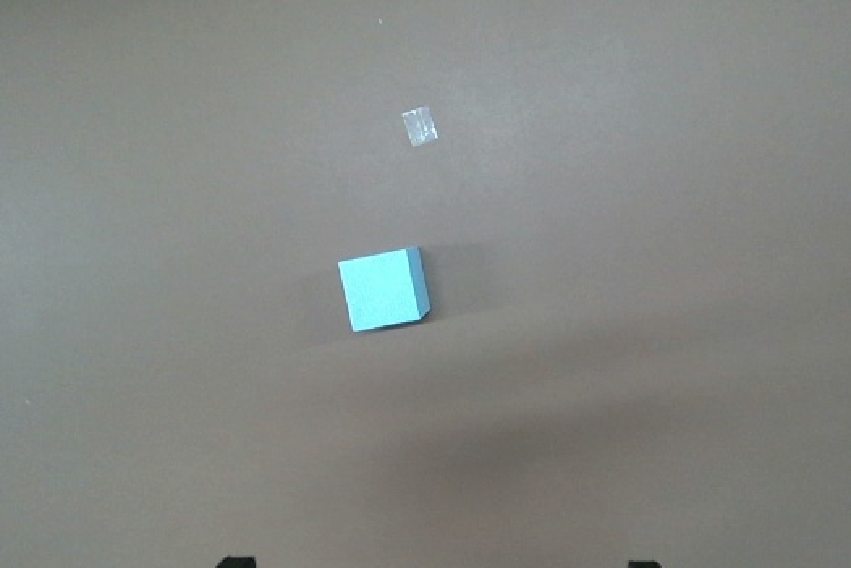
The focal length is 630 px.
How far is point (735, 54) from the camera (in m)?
0.52
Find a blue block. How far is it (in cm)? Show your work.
Position in the image: (384, 284)
Edges: (346, 297), (424, 282)
Apparent span = sqrt((424 - 346)^2 + (297 - 282)^2) = 79 px
Real span: about 6.7 cm
Depth = focal length * real span / apparent span = 630 * 6.7 / 79 = 53.4 cm
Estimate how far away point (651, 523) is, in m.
0.61
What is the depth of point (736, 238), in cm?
55.5
